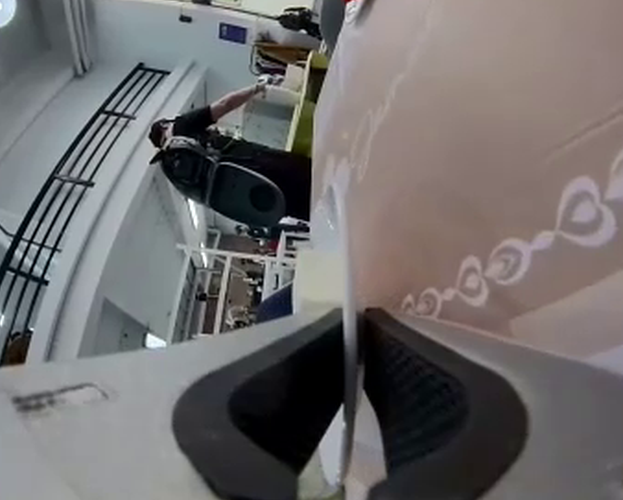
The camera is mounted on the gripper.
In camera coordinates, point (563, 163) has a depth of 6 cm.
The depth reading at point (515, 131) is 7 cm.
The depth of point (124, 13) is 295 cm.
